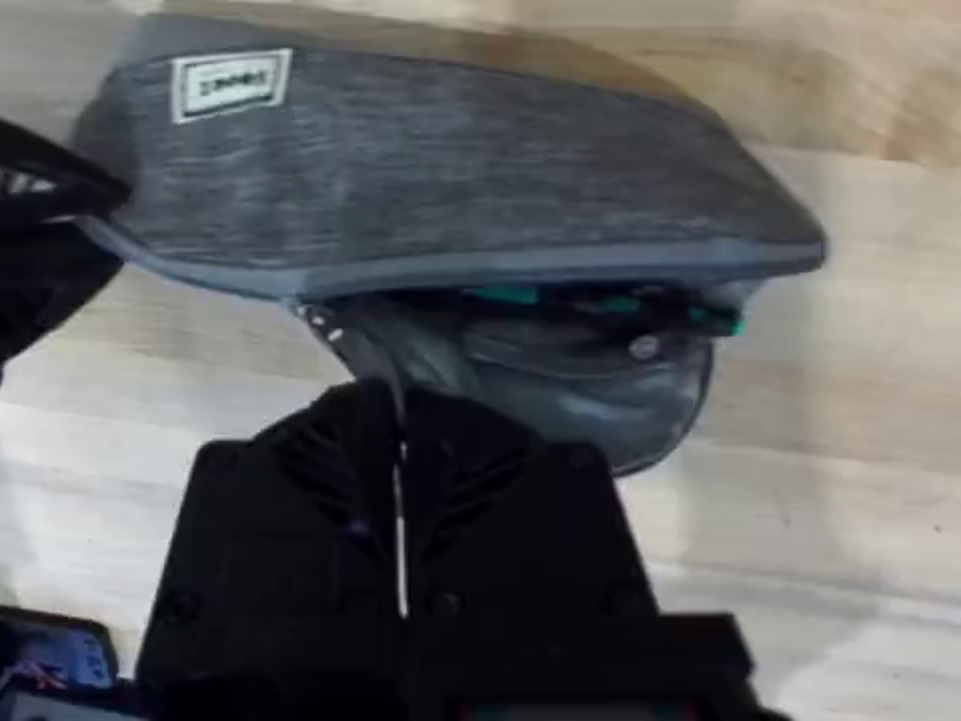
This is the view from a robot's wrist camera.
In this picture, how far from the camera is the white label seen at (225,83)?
0.228 m
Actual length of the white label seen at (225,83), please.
0.037 m
